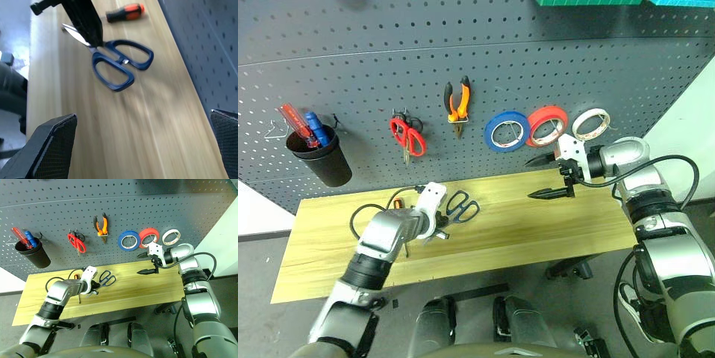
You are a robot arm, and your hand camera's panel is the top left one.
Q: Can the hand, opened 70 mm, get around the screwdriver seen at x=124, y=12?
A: Yes
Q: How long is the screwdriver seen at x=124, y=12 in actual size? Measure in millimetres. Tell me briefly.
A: Measured end to end, the screwdriver seen at x=124, y=12 is approximately 85 mm.
